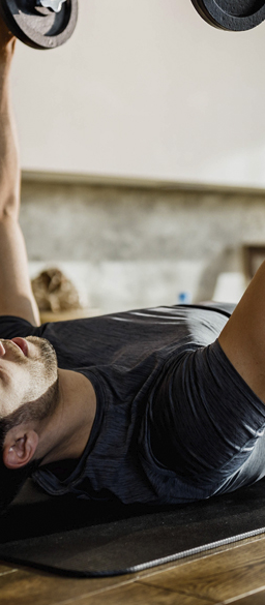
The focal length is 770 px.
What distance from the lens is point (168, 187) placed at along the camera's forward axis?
3.13m

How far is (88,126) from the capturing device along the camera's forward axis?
2586mm

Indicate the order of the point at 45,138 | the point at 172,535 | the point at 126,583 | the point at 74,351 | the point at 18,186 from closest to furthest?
1. the point at 126,583
2. the point at 172,535
3. the point at 74,351
4. the point at 18,186
5. the point at 45,138

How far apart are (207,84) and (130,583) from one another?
7.73 feet

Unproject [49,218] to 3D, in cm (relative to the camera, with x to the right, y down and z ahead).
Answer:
(-31, -32, 289)

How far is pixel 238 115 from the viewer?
10.0 ft

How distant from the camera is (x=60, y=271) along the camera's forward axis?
8.67 ft

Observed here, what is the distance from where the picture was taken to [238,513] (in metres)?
1.19

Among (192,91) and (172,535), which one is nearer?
(172,535)

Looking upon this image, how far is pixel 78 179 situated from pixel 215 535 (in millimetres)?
1907

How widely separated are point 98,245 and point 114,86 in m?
0.66

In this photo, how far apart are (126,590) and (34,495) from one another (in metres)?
0.50

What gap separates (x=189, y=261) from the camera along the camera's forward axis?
3.36m

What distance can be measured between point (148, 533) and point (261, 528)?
0.16 m

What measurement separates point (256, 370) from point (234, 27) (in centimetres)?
51

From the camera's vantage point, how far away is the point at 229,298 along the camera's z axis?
3.46 metres

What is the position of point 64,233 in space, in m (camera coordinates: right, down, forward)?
(-0.26, -0.27, 2.94)

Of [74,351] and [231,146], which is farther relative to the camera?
[231,146]

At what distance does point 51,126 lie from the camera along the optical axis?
2.50 meters

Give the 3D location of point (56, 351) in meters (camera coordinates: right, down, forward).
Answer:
(-0.14, 0.09, 1.45)

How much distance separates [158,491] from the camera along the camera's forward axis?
4.02 feet

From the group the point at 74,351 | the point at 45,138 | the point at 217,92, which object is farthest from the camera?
the point at 217,92

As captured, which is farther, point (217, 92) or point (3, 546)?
point (217, 92)
